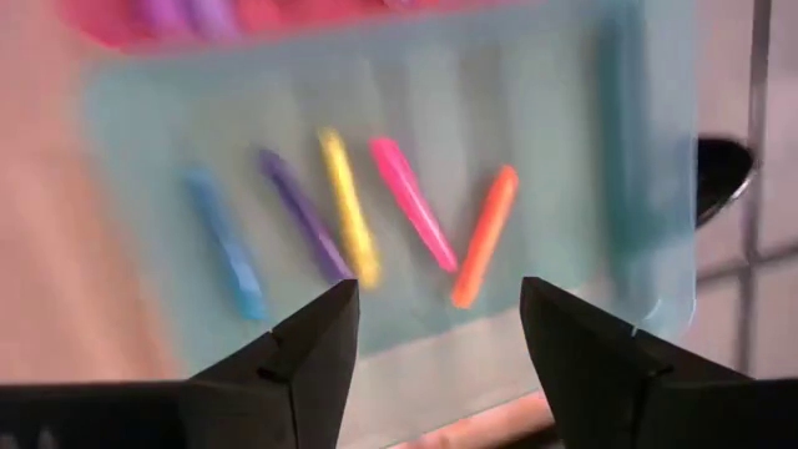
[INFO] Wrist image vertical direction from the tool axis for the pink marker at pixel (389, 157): up
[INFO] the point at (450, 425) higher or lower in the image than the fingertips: lower
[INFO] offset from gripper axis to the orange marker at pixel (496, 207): right 4.2 centimeters / down 2.1 centimeters
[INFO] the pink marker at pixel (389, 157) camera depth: 22.6 centimeters
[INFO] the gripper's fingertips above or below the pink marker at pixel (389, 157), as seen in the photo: below
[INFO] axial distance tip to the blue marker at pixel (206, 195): 10.3 centimeters
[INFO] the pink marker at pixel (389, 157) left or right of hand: left
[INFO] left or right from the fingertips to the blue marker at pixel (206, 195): left
